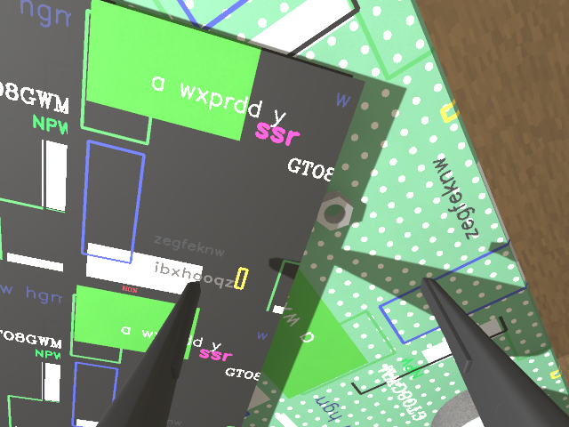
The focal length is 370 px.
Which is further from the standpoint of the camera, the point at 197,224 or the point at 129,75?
the point at 197,224

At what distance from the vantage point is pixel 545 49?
76.9 centimetres

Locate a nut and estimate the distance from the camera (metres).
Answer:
[339, 217], 0.146 metres

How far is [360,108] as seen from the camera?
0.428ft

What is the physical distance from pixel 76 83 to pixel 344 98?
7.8 centimetres

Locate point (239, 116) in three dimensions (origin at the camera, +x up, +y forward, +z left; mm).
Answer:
(29, 112, 14)

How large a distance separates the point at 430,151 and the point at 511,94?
2.738ft

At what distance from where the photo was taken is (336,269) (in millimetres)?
161

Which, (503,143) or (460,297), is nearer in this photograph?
(460,297)

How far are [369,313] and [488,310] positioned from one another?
0.187ft

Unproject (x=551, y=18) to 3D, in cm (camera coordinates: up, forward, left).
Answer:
(39.2, 74.3, -53.7)

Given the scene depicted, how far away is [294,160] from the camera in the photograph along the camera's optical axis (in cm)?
11.9

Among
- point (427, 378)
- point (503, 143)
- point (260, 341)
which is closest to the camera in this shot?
point (260, 341)

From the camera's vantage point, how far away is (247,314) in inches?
5.77

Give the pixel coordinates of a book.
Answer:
[149,204]

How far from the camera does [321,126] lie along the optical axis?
115 mm

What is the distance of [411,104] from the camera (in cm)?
13.1

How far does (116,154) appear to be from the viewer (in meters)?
0.116

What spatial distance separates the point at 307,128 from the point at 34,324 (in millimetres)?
129
